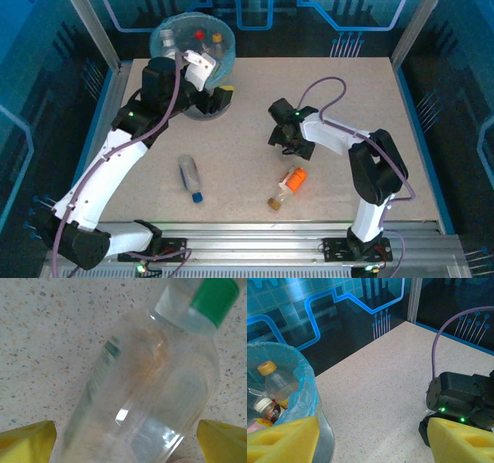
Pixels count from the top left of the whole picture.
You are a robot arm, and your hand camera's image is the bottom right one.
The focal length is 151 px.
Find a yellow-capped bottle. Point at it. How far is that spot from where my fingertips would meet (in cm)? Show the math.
Where the fingertips would meet: at (372, 425), depth: about 9.3 cm
Yellow-capped bottle: at (279, 385), depth: about 32.6 cm
Ahead = object depth - fingertip depth = 32.6 - 9.3 = 23.3 cm
Right of the fingertips: about -20.0 cm
Down from the fingertips: about -0.1 cm
Distance = sqrt(ahead^2 + right^2 + down^2) = sqrt(23.3^2 + (-20.0)^2 + (-0.1)^2) = 30.7 cm
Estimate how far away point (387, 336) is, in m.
0.784
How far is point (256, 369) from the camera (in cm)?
33.0
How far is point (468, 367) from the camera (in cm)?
59.4
